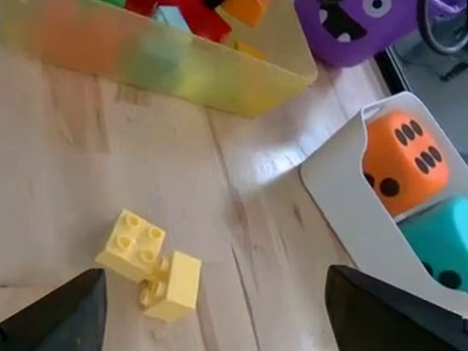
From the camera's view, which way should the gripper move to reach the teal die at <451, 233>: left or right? right
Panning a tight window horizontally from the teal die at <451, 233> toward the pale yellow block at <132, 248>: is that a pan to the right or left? left
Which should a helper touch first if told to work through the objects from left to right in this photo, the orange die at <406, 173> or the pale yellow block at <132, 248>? the pale yellow block
